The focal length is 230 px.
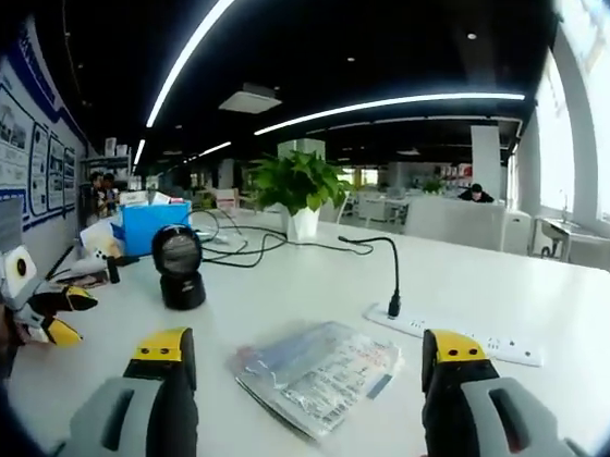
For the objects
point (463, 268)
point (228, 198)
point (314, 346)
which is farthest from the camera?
point (228, 198)

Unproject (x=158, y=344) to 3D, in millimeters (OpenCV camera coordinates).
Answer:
(-65, 51, 77)

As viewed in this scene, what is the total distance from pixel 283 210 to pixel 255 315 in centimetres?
53.3

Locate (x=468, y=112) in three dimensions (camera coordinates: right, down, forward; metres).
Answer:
(3.204, -2.287, 3.270)

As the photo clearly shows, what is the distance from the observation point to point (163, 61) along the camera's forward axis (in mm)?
2126

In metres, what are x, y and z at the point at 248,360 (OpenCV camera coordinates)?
(-0.066, 0.152, 0.229)

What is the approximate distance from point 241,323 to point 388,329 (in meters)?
0.214

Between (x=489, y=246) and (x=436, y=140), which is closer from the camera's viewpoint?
(x=489, y=246)

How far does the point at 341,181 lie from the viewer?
772 mm

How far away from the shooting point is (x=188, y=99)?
3.527 m

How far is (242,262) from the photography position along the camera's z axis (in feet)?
1.890

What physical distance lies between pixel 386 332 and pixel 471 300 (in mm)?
202

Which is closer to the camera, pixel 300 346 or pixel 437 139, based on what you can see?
pixel 300 346

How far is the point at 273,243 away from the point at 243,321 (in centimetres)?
44.3

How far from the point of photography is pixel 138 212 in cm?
53.6

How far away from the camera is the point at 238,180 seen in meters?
5.531

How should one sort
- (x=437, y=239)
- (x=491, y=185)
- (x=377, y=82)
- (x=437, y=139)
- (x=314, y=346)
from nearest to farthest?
(x=314, y=346) < (x=437, y=239) < (x=377, y=82) < (x=491, y=185) < (x=437, y=139)

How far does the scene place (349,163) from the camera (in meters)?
5.285

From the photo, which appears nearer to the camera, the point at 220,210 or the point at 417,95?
the point at 220,210

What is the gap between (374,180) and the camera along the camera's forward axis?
5085 millimetres

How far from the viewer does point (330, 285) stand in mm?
451

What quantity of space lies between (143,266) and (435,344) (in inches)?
25.35

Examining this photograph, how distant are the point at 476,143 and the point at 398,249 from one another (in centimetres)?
463.2
